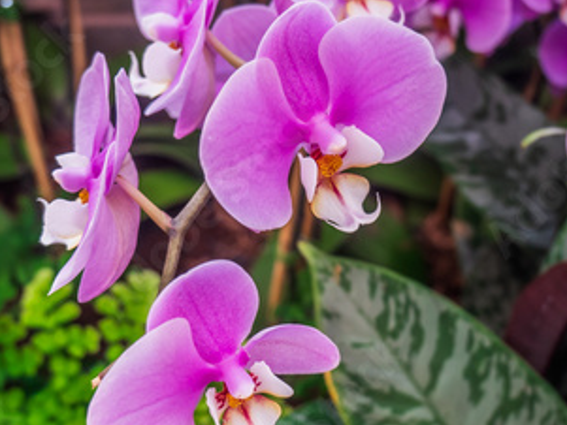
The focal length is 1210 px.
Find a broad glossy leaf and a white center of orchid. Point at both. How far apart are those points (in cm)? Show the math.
Broad glossy leaf: pixel (502, 157), depth ≈ 61.2 cm
White center of orchid: pixel (336, 183), depth ≈ 38.0 cm
Difference in the image plane ≈ 10.5 cm
Depth difference = 61.2 − 38.0 = 23.2 cm
Straight-line distance = √(difference in the image plane² + depth difference²) = √(10.5² + 23.2²) = 25.5 cm
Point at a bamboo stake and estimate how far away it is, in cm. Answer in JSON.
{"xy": [21, 91], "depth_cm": 69.1}
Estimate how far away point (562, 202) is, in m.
0.63
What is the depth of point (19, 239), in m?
0.72
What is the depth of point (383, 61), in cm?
36.4
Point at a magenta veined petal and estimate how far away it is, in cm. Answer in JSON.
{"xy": [149, 403], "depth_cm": 36.1}
